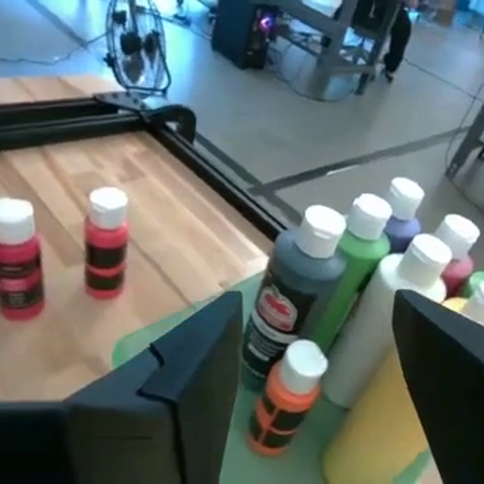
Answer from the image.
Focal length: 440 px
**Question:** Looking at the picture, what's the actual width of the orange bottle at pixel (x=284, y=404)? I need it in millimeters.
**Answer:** 31 mm

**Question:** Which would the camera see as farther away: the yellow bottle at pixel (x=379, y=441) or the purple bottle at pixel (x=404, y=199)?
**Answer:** The purple bottle

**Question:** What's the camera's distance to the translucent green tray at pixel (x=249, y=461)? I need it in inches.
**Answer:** 12.3 in

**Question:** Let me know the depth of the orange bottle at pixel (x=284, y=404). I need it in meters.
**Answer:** 0.274 m

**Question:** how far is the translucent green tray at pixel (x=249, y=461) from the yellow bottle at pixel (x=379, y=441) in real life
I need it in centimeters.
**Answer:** 10.3 cm

